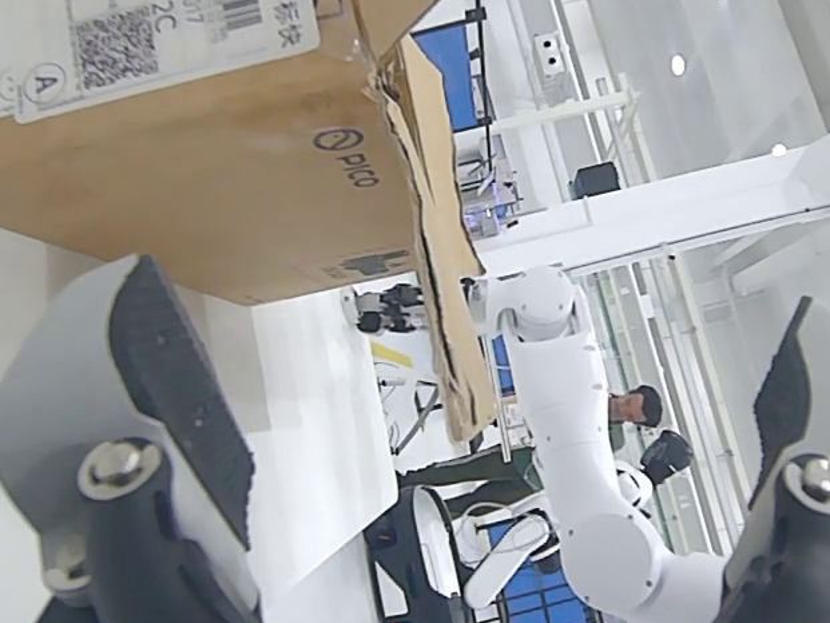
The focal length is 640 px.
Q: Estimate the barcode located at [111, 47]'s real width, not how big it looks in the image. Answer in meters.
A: roughly 0.028 meters
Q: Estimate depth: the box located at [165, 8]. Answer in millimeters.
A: The depth is 213 millimeters.
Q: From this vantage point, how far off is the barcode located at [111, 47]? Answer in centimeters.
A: Approximately 21.1 centimeters.
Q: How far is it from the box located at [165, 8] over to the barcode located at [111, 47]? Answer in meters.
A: Straight line: 0.022 meters.
